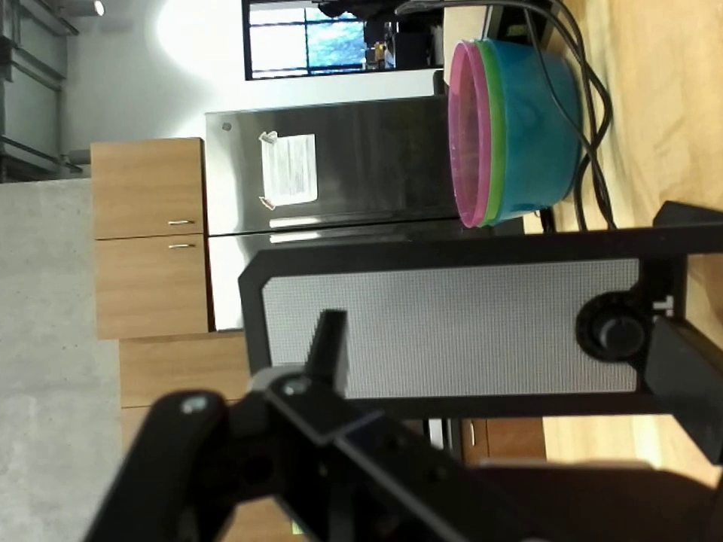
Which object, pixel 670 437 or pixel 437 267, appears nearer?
pixel 437 267

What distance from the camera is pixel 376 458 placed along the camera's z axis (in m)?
0.09

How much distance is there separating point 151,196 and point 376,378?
237.9 cm

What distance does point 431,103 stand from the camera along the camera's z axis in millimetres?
2151

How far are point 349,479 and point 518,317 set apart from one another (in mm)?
103

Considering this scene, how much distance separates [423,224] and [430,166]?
227mm

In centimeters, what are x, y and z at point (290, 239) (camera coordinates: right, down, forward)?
(-27.8, -12.6, 220.6)

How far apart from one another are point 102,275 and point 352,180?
1129mm

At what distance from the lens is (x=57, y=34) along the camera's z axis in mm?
4384

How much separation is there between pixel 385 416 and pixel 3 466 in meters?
3.29

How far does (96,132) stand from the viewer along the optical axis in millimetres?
4332

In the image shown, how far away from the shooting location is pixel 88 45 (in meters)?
4.42

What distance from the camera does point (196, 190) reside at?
2349 mm

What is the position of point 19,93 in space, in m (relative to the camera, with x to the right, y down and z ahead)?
(-2.375, -1.237, 4.020)

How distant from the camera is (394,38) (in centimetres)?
418.3

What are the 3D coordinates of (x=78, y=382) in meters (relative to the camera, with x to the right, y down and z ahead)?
(-1.367, 0.540, 2.781)

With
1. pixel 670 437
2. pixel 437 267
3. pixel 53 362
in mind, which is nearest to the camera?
pixel 437 267

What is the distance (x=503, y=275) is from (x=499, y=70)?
0.18 meters

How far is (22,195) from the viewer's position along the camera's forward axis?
116.70 inches

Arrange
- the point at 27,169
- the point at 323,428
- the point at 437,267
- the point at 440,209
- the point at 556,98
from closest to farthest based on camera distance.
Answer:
the point at 323,428 < the point at 437,267 < the point at 556,98 < the point at 440,209 < the point at 27,169

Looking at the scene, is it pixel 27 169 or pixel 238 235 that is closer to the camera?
pixel 238 235

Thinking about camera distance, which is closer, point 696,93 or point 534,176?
point 696,93

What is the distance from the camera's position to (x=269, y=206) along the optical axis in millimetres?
2216
